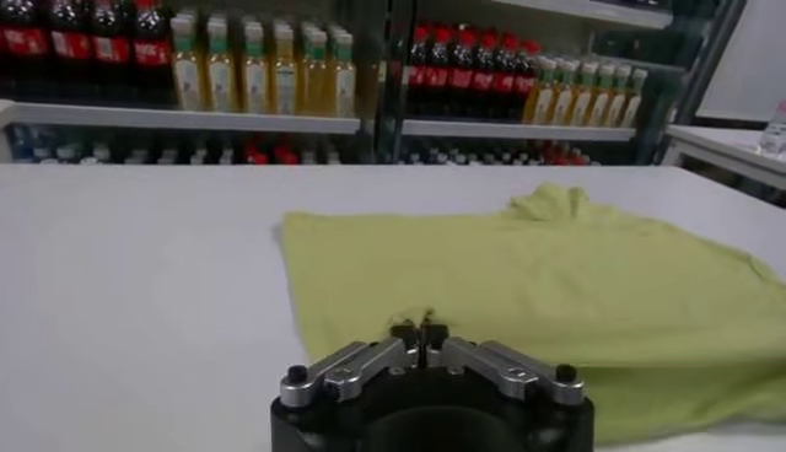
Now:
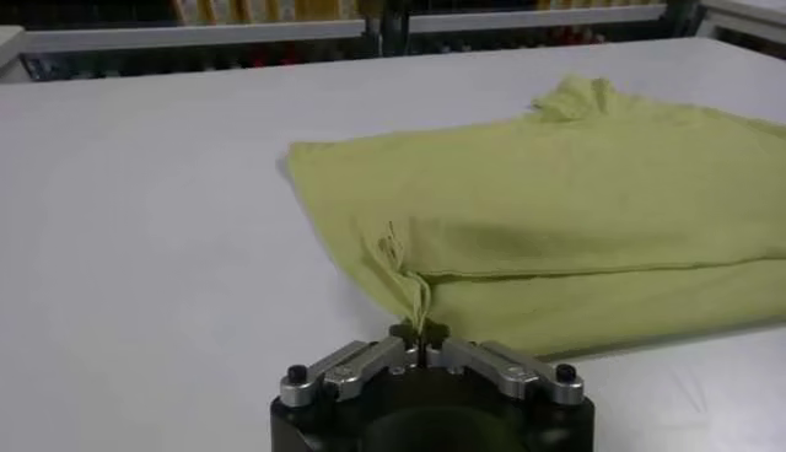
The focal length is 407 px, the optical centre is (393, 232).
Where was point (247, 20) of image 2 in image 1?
[246, 110]
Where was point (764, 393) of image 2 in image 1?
out of view
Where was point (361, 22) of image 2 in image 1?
[356, 121]
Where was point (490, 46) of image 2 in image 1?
[476, 150]
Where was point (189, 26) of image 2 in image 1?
[188, 111]
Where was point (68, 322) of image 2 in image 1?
out of view
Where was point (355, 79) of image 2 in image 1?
[350, 183]
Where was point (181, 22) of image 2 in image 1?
[180, 107]
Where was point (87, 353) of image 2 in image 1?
out of view
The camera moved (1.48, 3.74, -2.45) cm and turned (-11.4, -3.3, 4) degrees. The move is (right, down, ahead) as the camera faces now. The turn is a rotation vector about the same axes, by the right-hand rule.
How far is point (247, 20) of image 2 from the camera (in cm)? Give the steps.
In image 1: (246, 110)
Lens distortion: small
Corrected for the turn = (246, 110) rotated by (11.4, 3.3, -4) degrees = (250, 29)
Disparity in y = 29 - 20 = 9 px, too small to triangulate
Depth by eye ≈ 94.7 cm
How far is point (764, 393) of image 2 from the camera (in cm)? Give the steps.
In image 1: out of view, so can't triangulate
Depth by eye ≈ 21.7 cm
